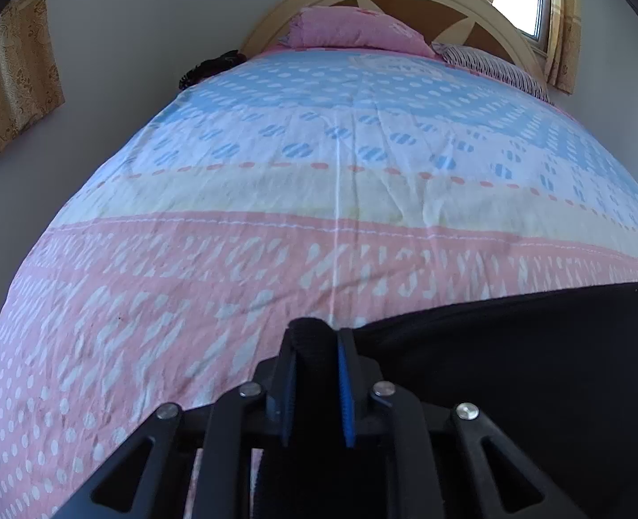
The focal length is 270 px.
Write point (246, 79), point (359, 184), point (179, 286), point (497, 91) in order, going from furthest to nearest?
point (497, 91)
point (246, 79)
point (359, 184)
point (179, 286)

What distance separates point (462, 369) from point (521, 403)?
0.038 meters

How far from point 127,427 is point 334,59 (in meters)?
0.911

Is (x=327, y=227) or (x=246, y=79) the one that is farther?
(x=246, y=79)

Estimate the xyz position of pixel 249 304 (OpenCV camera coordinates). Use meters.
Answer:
(-0.037, 0.023, 0.138)

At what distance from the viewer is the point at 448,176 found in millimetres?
222

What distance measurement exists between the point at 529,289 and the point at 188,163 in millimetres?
311

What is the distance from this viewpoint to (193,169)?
0.746 ft

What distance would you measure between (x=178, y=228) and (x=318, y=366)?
0.141m

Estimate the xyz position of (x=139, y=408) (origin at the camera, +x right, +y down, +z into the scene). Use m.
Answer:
(-0.087, 0.072, 0.096)

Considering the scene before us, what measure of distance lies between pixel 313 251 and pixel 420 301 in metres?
0.069

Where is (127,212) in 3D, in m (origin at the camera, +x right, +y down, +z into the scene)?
(-0.166, -0.042, 0.191)

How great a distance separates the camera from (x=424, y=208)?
0.192 metres

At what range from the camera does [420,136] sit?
0.902 ft

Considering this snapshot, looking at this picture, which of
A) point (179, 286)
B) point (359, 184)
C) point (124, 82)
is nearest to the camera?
point (179, 286)

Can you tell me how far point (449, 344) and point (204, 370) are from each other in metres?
0.117

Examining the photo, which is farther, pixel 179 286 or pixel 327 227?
pixel 327 227

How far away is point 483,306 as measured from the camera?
0.124 meters

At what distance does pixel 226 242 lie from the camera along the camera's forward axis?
6.54 inches

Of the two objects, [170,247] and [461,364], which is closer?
[461,364]

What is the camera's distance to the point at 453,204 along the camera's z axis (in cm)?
19.6

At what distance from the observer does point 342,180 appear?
21.1 centimetres

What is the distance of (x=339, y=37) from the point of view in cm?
81.9
